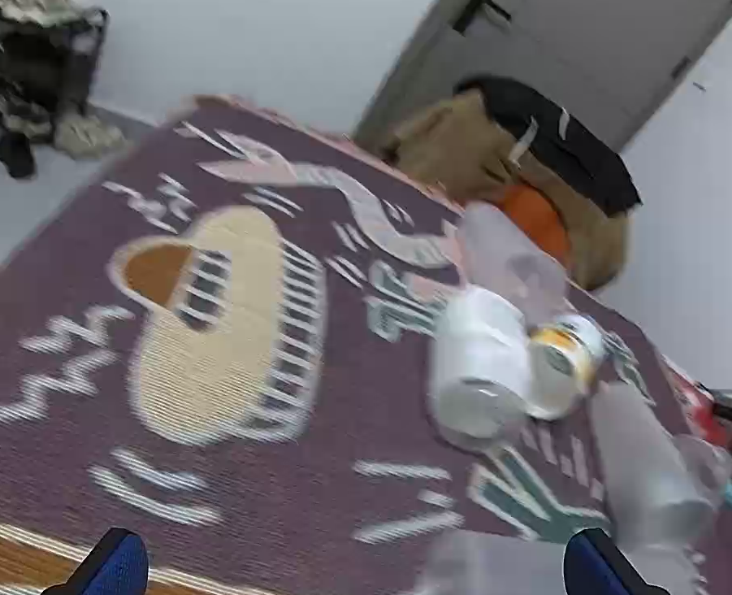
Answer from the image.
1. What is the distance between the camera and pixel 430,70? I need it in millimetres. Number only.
1612
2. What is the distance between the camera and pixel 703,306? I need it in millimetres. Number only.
1126
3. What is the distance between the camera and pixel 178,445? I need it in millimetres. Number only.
221
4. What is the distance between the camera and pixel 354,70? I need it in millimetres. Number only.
1626
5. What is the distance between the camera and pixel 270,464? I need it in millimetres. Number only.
239
